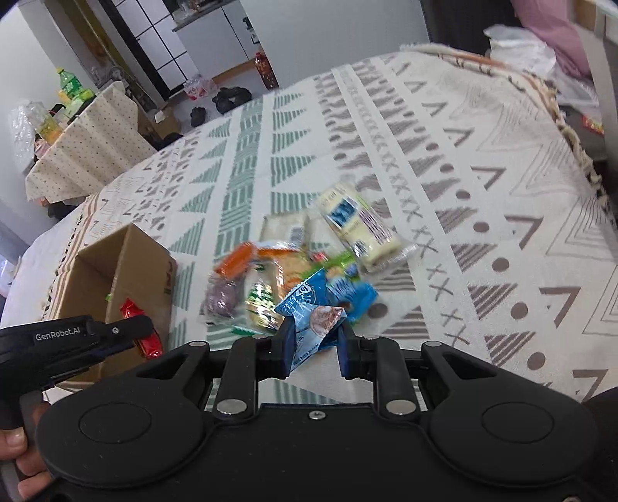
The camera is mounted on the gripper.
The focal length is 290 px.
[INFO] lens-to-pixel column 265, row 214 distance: 363 mm.
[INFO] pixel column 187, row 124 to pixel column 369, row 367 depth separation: 1797 mm.
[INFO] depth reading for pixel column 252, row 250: 314 mm.
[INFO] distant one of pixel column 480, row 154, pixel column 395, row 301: Pixel column 480, row 154.
